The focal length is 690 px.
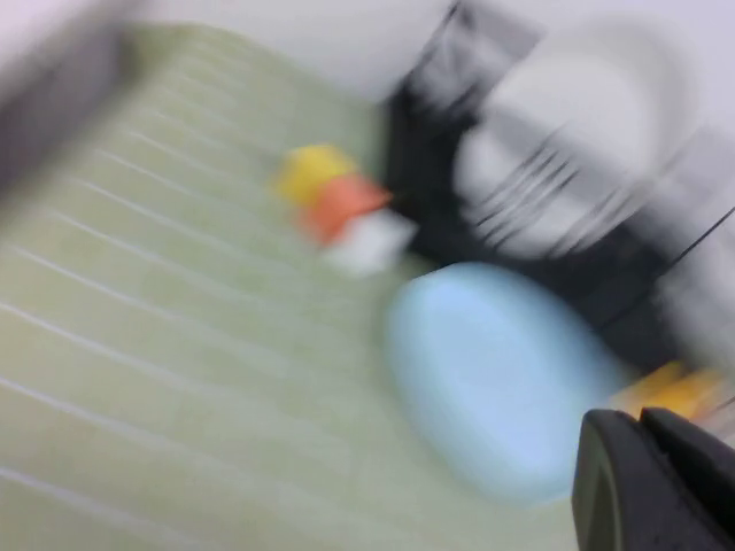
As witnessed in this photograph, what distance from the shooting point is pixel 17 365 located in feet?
1.03

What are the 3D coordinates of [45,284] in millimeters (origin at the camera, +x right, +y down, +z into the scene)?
(-163, -1, 358)

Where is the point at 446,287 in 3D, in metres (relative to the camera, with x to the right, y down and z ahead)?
(0.067, 0.002, 0.561)

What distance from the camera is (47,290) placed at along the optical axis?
0.35 meters

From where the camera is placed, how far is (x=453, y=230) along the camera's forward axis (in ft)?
1.93

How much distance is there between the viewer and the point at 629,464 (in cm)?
9.1

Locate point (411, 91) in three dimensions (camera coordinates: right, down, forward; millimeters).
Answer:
(54, -216, 773)

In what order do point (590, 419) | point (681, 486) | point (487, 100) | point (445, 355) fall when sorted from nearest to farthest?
point (681, 486), point (590, 419), point (445, 355), point (487, 100)

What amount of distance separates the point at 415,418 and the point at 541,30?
0.49m

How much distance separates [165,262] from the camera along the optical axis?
0.42 meters

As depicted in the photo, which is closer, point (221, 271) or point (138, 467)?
point (138, 467)

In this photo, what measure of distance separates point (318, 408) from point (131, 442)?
112 millimetres

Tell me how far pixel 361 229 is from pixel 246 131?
156 millimetres

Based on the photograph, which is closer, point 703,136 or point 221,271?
point 221,271

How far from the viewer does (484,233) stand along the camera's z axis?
2.060 ft

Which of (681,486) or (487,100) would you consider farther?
(487,100)

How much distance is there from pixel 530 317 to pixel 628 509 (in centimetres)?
52.6

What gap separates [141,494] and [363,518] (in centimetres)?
11.5

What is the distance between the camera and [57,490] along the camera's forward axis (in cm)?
28.0

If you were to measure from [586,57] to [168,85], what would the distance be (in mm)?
359

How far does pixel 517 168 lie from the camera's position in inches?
25.50

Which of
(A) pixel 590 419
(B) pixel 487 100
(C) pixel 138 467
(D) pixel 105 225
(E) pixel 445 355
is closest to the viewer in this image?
(A) pixel 590 419

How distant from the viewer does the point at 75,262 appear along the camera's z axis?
0.38 meters
